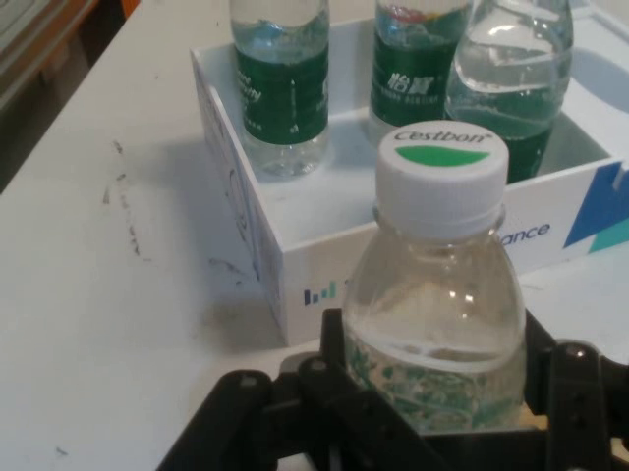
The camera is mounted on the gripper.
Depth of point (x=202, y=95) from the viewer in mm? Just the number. 406
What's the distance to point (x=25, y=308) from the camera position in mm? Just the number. 349
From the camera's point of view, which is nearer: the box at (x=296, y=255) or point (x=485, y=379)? point (x=485, y=379)
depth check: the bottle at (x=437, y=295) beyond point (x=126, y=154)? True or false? false
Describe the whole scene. A black gripper holds a clear plastic bottle with a white cap marked with a green shape and the word "Cestbon". Behind it, an open white box holding three more clear bottles with green labels sits on a pale, scuffed surface.
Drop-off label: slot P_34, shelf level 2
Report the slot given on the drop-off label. P_34
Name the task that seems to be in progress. Moving bottles into or out of a box
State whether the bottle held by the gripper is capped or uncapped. Capped
